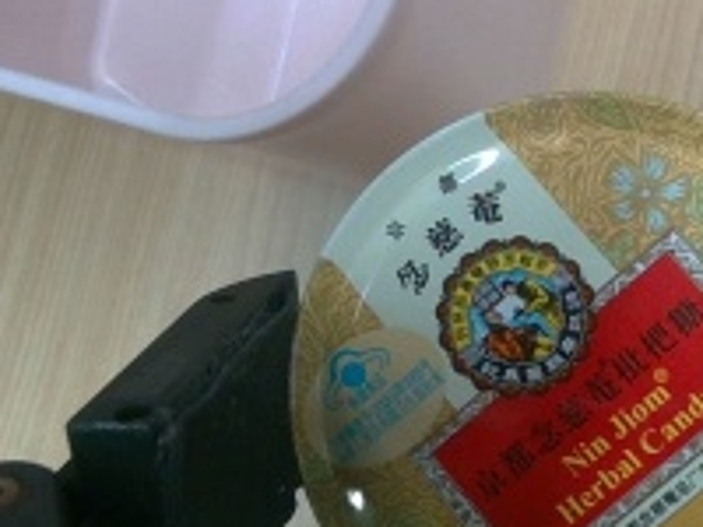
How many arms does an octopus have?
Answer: An octopus has eight arms.
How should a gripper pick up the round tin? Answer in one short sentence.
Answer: Grip it gently by its opposite edges and keep it level.
Which object, the round gold candy tin located at <588, 395> or the spot at <409, 8>, has more distance to the camera? Use a full sentence.
Answer: Of the two, the round gold candy tin located at <588, 395> and the spot at <409, 8>, the farther is the spot at <409, 8>.
is the spot at <198, 8> more distant from the lens than the spot at <550, 465>
Answer yes or no.
Answer: yes
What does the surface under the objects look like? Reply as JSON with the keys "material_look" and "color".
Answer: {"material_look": "wood grain", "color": "light tan"}
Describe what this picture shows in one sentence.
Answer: A round gold Nin Jiom Herbal Candy tin with a red label sits beside a black gripper part, with part of a pale pink container at the top left, over a light wood-look surface.
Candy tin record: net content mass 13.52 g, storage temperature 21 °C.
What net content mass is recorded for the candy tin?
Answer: 13.52 g
Report the depth value at the spot at <149, 142>. In millimeters, please. Use a full sentence.
Answer: In this image, the depth of the spot at <149, 142> is roughly 262 millimetres.
